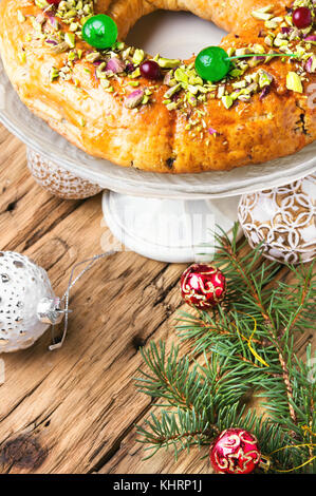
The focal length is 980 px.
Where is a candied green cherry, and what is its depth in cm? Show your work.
Pixel: (212, 63)
Opposite edges: (211, 46), (215, 81)
Apparent size = √((215 − 211)² + (81 − 46)²) = 35 px
Real size ≈ 2.1 cm
Depth = focal length × real size ÷ apparent size = 980 × 2.1 ÷ 35 = 58.8 cm
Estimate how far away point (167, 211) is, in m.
0.752
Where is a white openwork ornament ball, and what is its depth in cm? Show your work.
Pixel: (59, 178)
Opposite edges: (28, 161), (93, 195)
Apparent size = √((93 − 28)² + (195 − 161)²) = 73 px
Real size ≈ 5.5 cm
Depth = focal length × real size ÷ apparent size = 980 × 5.5 ÷ 73 = 73.8 cm
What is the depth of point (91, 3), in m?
0.649
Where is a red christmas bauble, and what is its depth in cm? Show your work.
Pixel: (235, 452)
Opposite edges: (209, 457), (258, 447)
Apparent size = √((258 − 209)² + (457 − 447)²) = 50 px
Real size ≈ 3.1 cm
Depth = focal length × real size ÷ apparent size = 980 × 3.1 ÷ 50 = 60.8 cm
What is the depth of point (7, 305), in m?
0.646
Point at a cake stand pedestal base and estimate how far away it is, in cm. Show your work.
Pixel: (168, 225)
Opposite edges: (105, 221), (241, 230)
Apparent size = √((241 − 105)² + (230 − 221)²) = 136 px
Real size ≈ 10.5 cm
Depth = focal length × real size ÷ apparent size = 980 × 10.5 ÷ 136 = 75.7 cm
